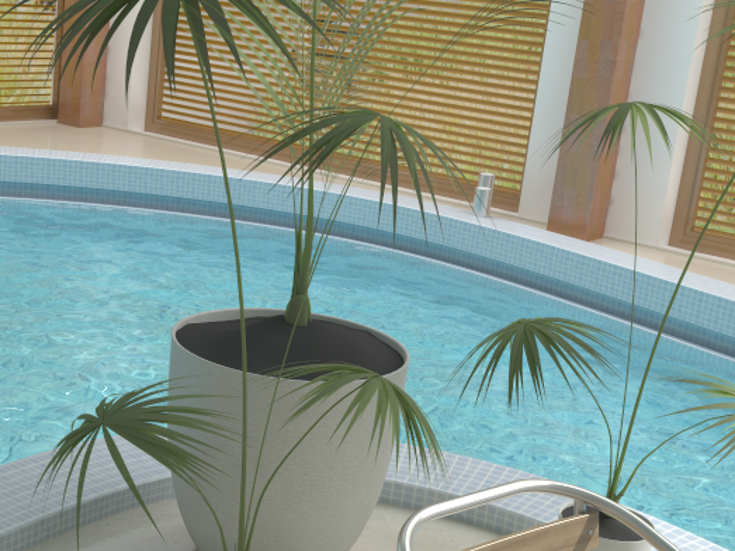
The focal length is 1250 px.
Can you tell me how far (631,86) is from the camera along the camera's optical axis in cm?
874

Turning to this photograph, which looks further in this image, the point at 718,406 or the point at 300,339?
the point at 300,339

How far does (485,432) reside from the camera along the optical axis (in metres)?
5.57

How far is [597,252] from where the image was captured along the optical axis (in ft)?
26.4

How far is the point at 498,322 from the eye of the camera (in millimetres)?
7413

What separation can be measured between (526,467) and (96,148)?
6127 millimetres

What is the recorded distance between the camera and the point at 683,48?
8.52 m

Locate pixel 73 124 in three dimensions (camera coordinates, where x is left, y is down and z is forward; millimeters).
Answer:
(2710, -1399, 11331)

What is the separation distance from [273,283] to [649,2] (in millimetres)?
3221

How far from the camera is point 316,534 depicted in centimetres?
330

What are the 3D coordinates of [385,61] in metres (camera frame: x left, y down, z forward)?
(-0.14, -1.76, 10.34)

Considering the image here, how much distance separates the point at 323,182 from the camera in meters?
9.46

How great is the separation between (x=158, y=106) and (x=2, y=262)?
4.37 meters

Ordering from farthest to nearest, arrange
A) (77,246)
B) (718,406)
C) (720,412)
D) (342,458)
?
(77,246), (720,412), (342,458), (718,406)

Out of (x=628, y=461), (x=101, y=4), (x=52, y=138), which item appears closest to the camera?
(x=101, y=4)

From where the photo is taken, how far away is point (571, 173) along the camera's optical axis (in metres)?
8.74

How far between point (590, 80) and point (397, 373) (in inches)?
224

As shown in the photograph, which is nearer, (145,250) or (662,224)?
(145,250)

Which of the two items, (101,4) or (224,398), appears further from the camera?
(224,398)

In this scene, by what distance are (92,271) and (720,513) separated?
396 centimetres

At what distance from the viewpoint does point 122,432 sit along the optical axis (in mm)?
2435

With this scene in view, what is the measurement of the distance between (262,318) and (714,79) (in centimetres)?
578

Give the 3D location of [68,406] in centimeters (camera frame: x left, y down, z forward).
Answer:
(127, 56, 520)
